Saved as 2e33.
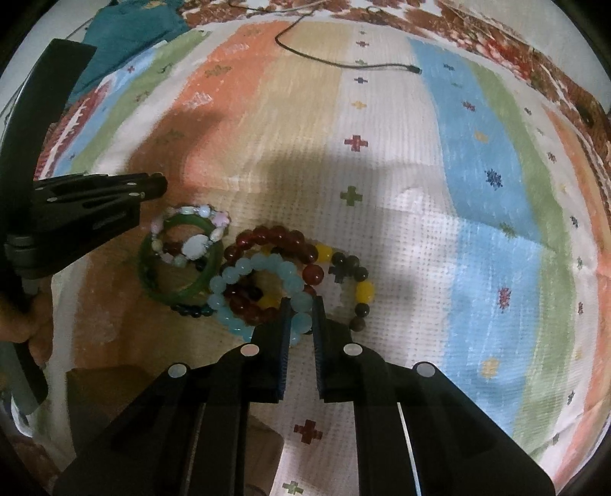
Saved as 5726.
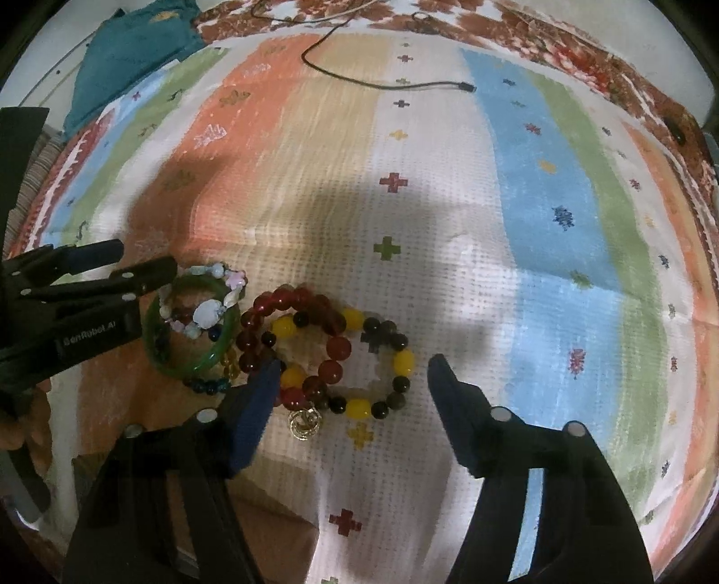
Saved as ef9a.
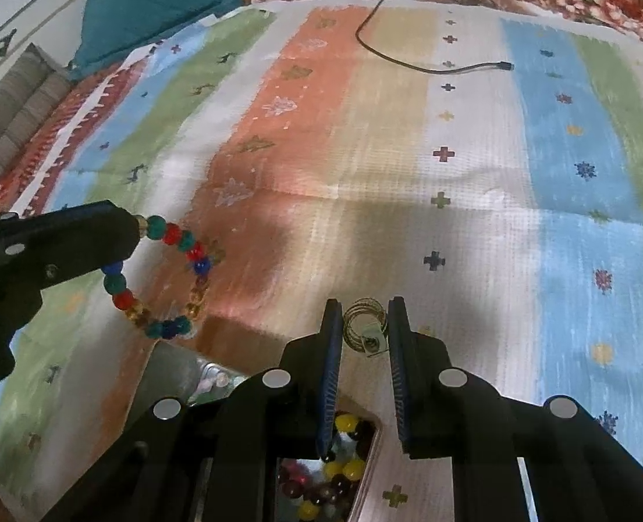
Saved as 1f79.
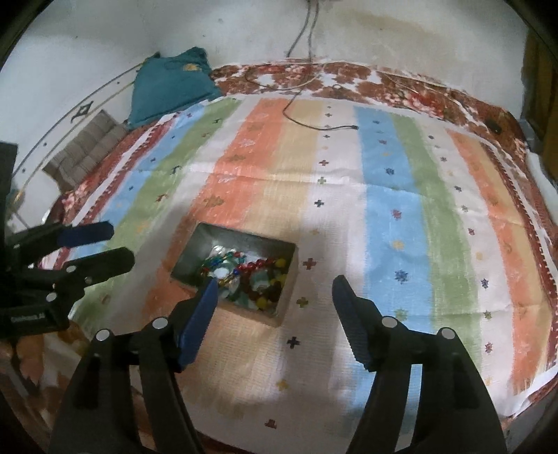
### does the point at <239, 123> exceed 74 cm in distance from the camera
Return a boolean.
False

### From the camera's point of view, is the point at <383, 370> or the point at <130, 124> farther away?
point at <130, 124>

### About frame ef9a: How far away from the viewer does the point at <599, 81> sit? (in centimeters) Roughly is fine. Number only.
32

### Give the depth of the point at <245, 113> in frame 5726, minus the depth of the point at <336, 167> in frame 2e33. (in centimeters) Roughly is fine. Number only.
5

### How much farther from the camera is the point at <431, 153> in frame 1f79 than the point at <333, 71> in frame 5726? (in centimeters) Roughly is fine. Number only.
19

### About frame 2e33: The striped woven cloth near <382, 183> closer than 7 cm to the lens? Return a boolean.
False

